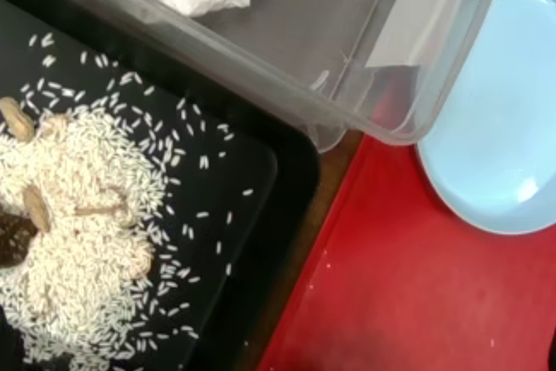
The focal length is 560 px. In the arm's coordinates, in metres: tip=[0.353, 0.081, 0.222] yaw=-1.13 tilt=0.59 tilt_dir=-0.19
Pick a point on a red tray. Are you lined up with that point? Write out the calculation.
Red tray: pixel (419, 315)
Spot straight below the gripper: (131, 200)
Offset right in the picture: about 0.196 m
Offset up in the picture: about -0.087 m
Picture right, in the arm's axes = (cos(yaw), sin(yaw)) = (cos(-1.13), sin(-1.13)) = (0.427, -0.904)
Picture up, in the arm's axes = (-sin(yaw), cos(yaw)) = (0.904, 0.427)
Move = offset right * picture right + offset up * picture up = 0.196 * (0.427, -0.904) + (-0.087) * (0.904, 0.427) = (0.005, -0.214) m
Target = tip + move = (0.353, 0.081) + (0.005, -0.214) = (0.358, -0.133) m
Length of the move = sqrt(0.005^2 + (-0.214)^2) = 0.214 m
Lined up (within 0.02 m)? 0.214 >= 0.02, so no
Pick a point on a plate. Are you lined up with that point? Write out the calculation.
Plate: pixel (519, 142)
Spot straight below the gripper: (131, 200)
Offset right in the picture: about 0.279 m
Offset up in the picture: about 0.035 m
Picture right, in the arm's axes = (cos(yaw), sin(yaw)) = (cos(-1.13), sin(-1.13)) = (0.427, -0.904)
Picture up, in the arm's axes = (-sin(yaw), cos(yaw)) = (0.904, 0.427)
Move = offset right * picture right + offset up * picture up = 0.279 * (0.427, -0.904) + 0.035 * (0.904, 0.427) = (0.151, -0.237) m
Target = tip + move = (0.353, 0.081) + (0.151, -0.237) = (0.504, -0.156) m
Length of the move = sqrt(0.151^2 + (-0.237)^2) = 0.281 m
Lined up (within 0.02 m)? 0.281 >= 0.02, so no
